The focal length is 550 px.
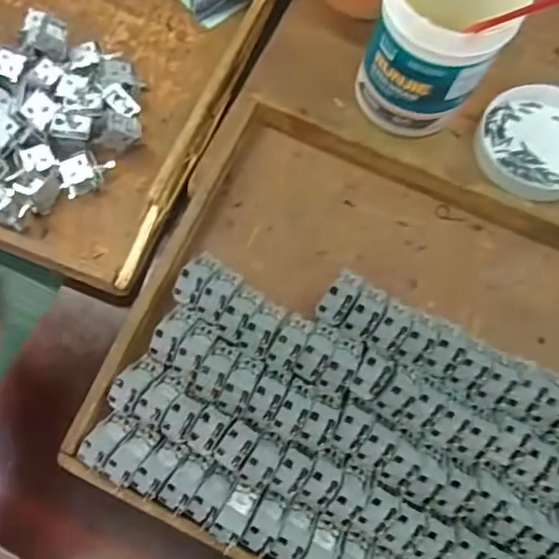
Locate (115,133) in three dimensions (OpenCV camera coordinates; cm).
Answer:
(-16.8, -14.8, 56.1)

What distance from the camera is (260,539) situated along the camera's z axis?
0.41 m

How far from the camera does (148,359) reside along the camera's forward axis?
0.47m

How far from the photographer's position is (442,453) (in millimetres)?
463

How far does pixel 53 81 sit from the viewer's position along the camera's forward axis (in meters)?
0.58

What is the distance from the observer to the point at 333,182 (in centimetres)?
55.9

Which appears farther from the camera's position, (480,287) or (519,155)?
(519,155)

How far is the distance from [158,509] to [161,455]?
0.145 ft

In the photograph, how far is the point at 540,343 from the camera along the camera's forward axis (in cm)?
52.6

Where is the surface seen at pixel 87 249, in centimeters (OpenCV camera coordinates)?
(-19.5, -3.0, 54.1)

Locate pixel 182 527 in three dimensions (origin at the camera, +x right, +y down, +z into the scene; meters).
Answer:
(-0.080, 0.204, 0.426)

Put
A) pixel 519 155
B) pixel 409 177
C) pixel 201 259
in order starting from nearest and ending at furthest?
pixel 201 259 < pixel 409 177 < pixel 519 155

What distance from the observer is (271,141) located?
561 millimetres

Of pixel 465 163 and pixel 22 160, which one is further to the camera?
pixel 465 163

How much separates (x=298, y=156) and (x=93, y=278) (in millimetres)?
233

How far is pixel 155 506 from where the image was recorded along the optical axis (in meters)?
0.43

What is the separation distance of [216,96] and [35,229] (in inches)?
9.32

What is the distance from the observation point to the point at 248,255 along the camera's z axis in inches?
20.86

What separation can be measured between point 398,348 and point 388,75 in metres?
0.26

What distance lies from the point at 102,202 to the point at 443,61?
1.125 feet

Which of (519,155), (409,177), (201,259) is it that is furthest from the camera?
(519,155)

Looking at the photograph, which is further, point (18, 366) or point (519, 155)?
point (519, 155)

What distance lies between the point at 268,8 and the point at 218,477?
521 millimetres
